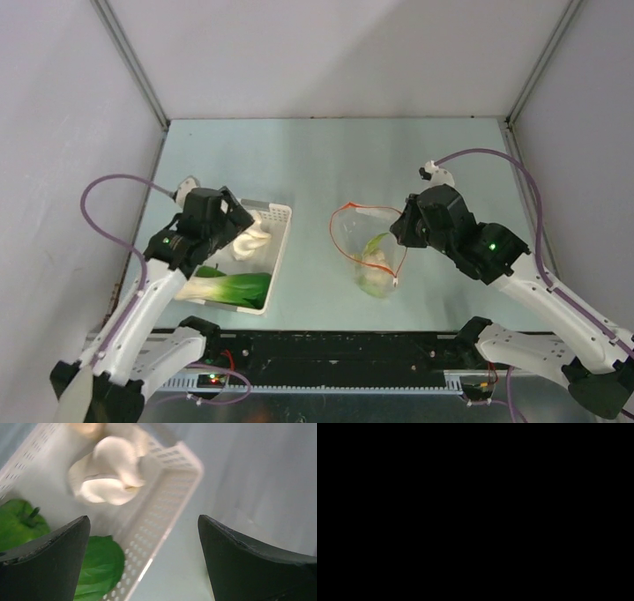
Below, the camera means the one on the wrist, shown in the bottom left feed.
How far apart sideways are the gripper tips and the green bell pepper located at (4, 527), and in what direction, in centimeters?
Maybe 15.0 cm left.

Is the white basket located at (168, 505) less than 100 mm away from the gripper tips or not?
nope

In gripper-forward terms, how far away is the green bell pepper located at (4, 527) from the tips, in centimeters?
2.1 cm along the approach axis.

